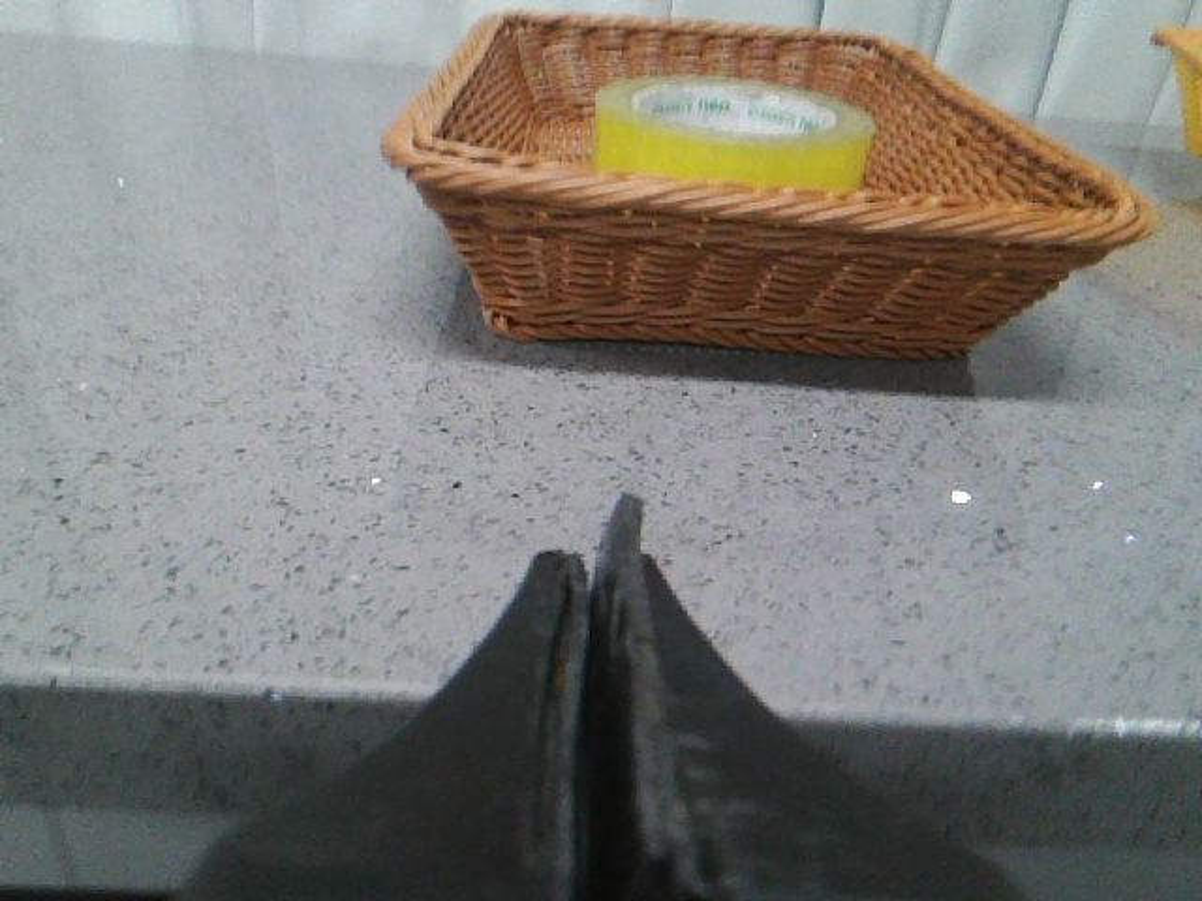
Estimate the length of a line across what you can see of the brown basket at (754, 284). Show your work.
True size ≈ 22.7 cm
Edge pixels: (403, 169), (1151, 207)
Size in the image = sqrt((1151 - 403)^2 + (207 - 169)^2) = 749 px
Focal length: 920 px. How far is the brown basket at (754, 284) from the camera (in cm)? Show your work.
Depth = focal length * true size / size in the image = 920 * 22.7 / 749 = 27.9 cm
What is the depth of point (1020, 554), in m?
0.24
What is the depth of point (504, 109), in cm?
46.2
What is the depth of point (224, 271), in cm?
35.1
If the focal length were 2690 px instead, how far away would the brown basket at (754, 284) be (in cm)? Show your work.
Depth = focal length * true size / size in the image = 2690 * 22.7 / 749 = 81.5 cm
